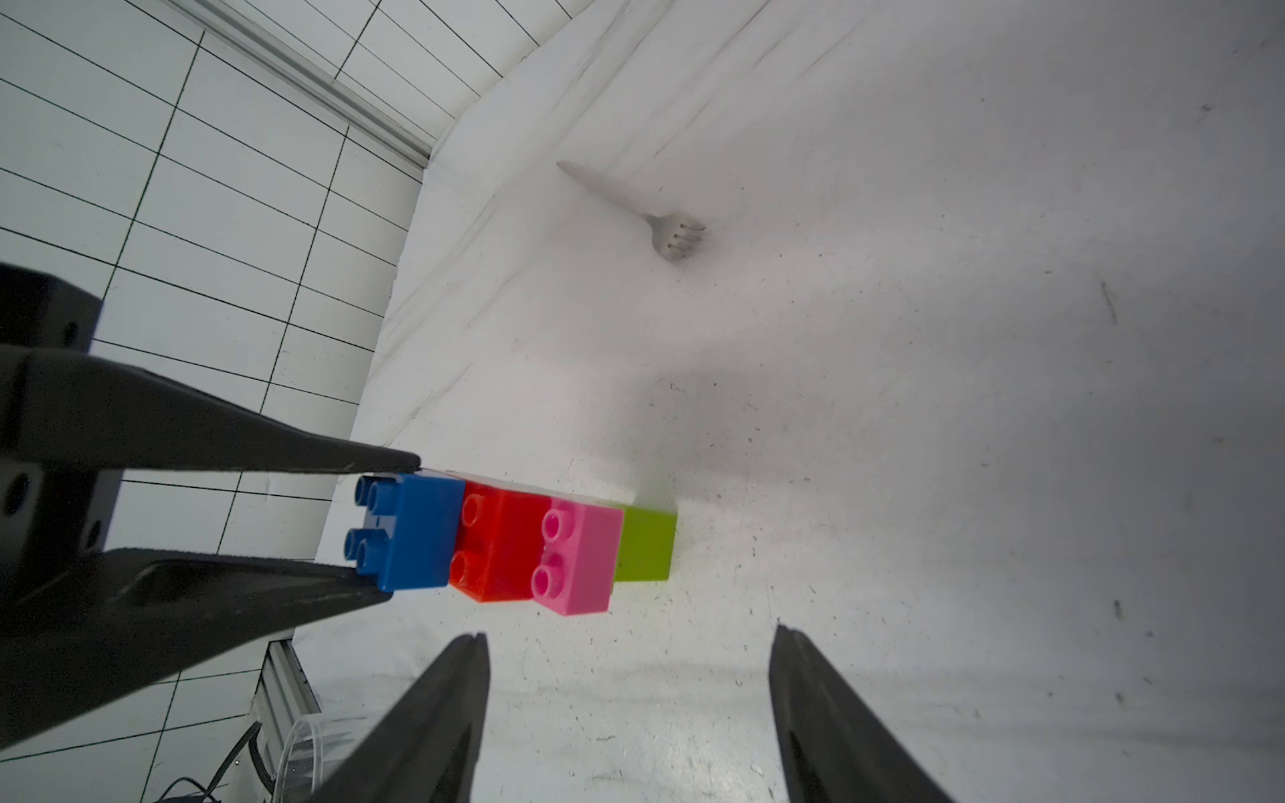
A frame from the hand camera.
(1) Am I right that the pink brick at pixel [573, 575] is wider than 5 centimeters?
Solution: no
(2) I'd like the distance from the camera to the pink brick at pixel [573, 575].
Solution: around 14.2 centimeters
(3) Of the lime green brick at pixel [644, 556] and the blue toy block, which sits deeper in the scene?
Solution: the lime green brick
